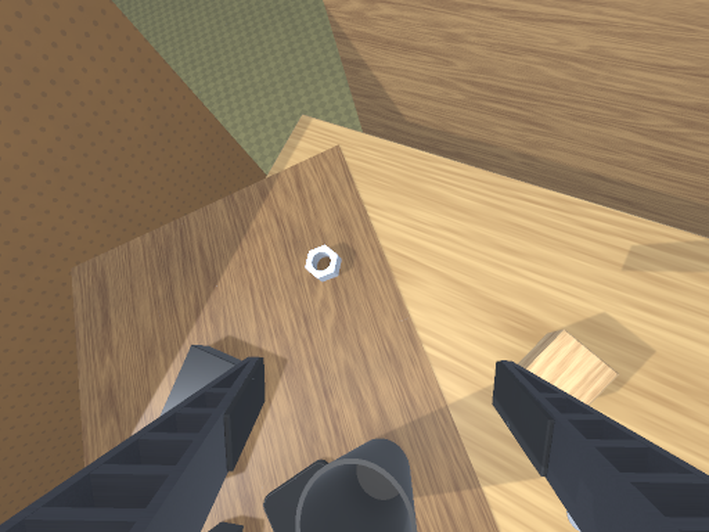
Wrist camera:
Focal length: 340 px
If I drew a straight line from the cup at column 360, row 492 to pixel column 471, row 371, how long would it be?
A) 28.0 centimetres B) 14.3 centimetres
B) 14.3 centimetres
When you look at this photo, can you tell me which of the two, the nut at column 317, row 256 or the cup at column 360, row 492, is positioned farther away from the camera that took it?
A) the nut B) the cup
A) the nut
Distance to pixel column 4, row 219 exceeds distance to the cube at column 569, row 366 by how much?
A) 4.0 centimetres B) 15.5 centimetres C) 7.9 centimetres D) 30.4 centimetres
B) 15.5 centimetres
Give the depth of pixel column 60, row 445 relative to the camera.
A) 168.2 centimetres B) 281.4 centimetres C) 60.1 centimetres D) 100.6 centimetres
C) 60.1 centimetres
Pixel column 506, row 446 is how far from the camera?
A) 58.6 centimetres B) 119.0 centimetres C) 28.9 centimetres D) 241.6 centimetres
C) 28.9 centimetres
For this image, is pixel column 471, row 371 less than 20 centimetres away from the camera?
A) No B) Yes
A) No
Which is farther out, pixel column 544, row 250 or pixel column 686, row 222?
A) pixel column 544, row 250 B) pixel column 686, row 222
B) pixel column 686, row 222
